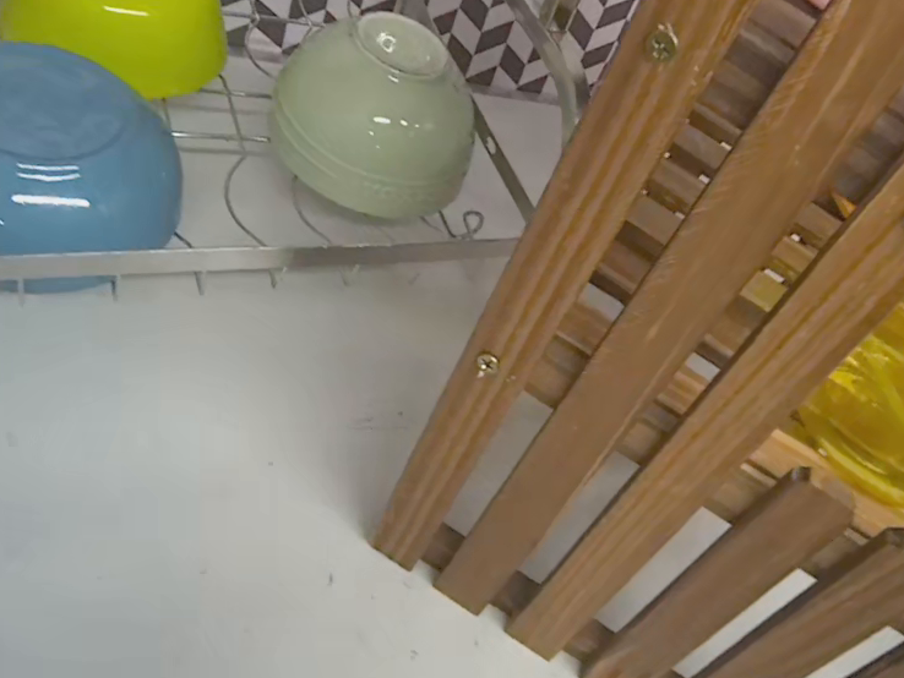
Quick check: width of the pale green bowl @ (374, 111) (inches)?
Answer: About 4.1 inches
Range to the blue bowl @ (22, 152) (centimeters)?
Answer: About 32.0 centimeters
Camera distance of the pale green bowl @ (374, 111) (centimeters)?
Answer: About 41.1 centimeters
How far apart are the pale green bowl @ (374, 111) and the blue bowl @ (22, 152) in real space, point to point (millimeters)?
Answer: About 157 millimeters
